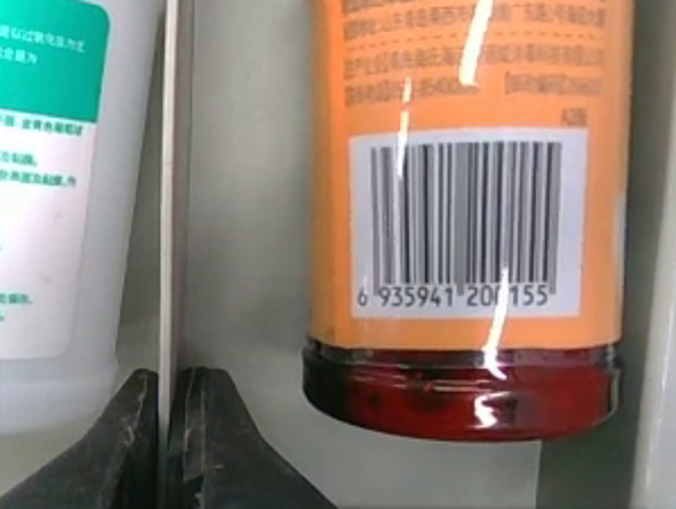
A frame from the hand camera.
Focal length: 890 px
> What depth would a depth sensor at the camera report for the spot at pixel (91,392) (centimetres)? Say it as you would aloud.
thirteen centimetres
> Which is the closer of the two, the spot at pixel (261,480) or the spot at pixel (586,44)?
the spot at pixel (261,480)
> What is the distance between the camera and the spot at pixel (557,288) (centimetres)? Say it as you would aloud.
thirteen centimetres
> what is distance of the spot at pixel (564,107) to the camera
In centimetres, please. Say it as you would aloud.
thirteen centimetres
> What is the depth value of the spot at pixel (274,489) (centimetres)? Say it as you would aloud.
nine centimetres
> I want to know how far the spot at pixel (432,462) is from the camera. In centimetres, please. Say it as you would aloud.
eighteen centimetres
> Next, the distance between the spot at pixel (586,44) and the spot at pixel (432,462). In centimetres, please. Say it as you would aloud.
nine centimetres
